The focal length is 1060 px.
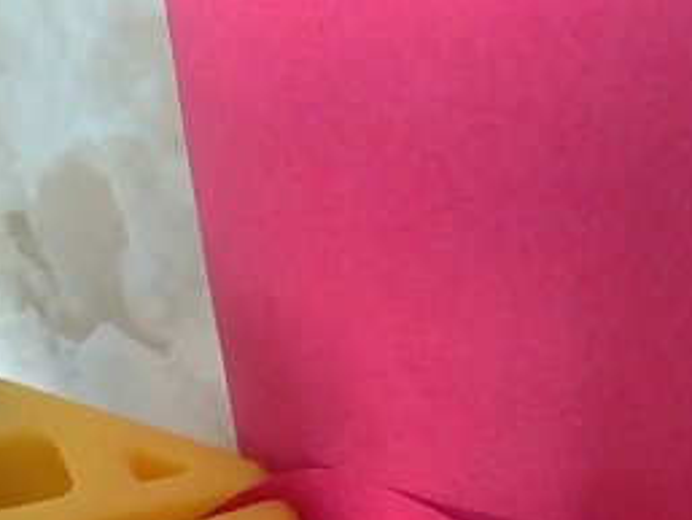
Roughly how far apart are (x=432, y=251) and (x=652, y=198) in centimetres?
2.6

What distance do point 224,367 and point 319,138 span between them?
0.125 ft

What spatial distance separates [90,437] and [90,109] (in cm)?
4.5

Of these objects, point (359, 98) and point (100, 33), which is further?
point (100, 33)

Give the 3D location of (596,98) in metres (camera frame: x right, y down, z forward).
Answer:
(0.019, -0.012, 0.079)

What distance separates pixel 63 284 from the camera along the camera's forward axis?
0.535ft

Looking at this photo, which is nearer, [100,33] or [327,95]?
[327,95]

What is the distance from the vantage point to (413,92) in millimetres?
95

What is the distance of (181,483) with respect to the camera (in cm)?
11.7

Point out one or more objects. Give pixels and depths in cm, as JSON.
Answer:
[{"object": "paper", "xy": [685, 130], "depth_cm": 7.4}]

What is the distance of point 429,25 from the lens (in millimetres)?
91

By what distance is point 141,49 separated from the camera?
12.8cm

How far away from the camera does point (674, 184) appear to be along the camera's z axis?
0.075m

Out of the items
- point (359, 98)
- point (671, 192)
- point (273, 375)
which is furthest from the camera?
point (273, 375)

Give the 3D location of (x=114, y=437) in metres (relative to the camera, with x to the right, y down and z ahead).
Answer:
(-0.025, 0.020, 0.121)

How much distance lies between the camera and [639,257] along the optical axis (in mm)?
79

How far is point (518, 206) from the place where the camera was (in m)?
0.088
